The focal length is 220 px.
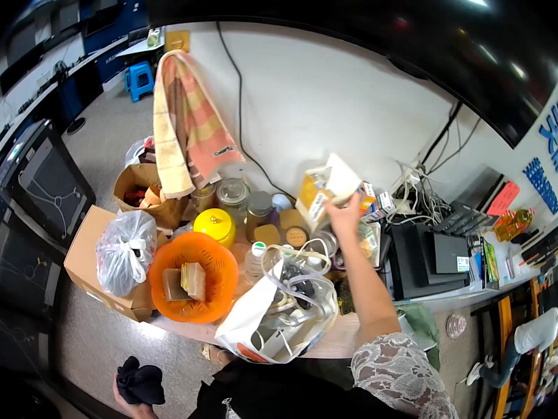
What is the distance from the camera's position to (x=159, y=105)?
0.372m

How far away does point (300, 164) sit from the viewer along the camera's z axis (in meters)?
0.607

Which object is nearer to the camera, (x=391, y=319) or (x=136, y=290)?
(x=391, y=319)

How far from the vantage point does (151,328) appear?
1047 mm

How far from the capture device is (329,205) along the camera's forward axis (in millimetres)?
489

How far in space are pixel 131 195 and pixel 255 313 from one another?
580 mm

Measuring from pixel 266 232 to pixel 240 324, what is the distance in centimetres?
27.1

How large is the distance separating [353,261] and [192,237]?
0.438 m

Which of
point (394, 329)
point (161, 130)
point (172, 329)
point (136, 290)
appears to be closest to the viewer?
point (394, 329)

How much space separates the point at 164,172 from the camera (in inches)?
19.57

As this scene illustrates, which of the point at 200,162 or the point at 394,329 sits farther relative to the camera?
the point at 200,162

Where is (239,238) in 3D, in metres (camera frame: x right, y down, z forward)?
(-0.130, 0.096, 0.697)

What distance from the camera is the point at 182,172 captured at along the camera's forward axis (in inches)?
19.70

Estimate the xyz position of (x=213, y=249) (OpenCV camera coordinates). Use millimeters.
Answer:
(-187, 112, 587)

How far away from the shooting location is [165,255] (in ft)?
1.741

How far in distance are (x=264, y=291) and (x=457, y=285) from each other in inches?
27.62

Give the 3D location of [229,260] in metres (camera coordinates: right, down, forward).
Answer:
(-0.134, 0.137, 0.556)

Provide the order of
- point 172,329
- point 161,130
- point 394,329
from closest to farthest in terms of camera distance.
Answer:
point 394,329
point 161,130
point 172,329

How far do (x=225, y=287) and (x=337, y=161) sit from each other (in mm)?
442

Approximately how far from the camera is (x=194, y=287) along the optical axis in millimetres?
502

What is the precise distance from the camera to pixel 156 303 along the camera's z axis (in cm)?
43.9

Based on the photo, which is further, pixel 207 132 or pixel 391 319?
pixel 207 132

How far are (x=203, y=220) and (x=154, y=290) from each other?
0.251 meters
